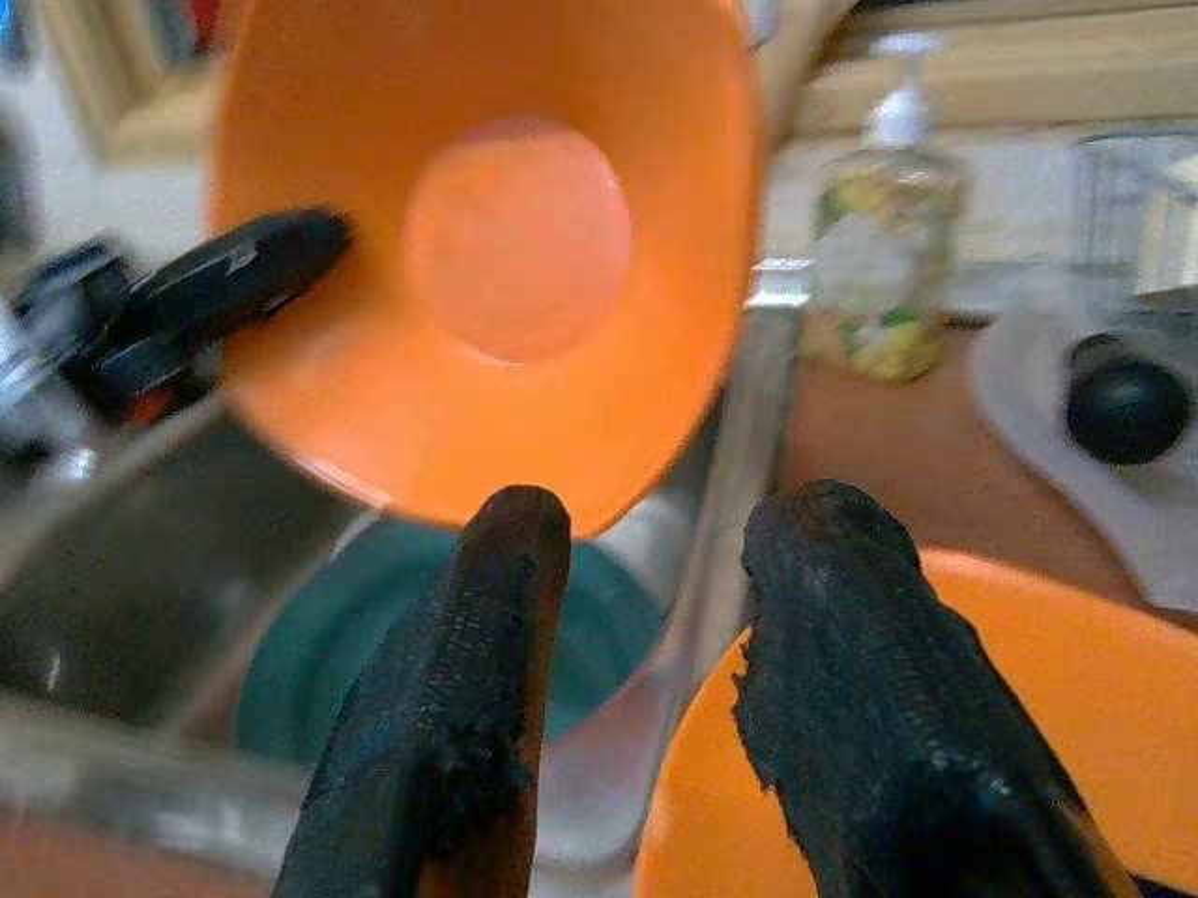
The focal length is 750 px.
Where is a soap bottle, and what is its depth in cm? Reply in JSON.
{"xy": [891, 197], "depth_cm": 41.0}
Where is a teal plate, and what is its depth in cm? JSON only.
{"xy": [326, 635], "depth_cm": 45.9}
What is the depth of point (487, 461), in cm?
28.4
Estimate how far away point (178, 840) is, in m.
0.23
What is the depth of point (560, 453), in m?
0.27
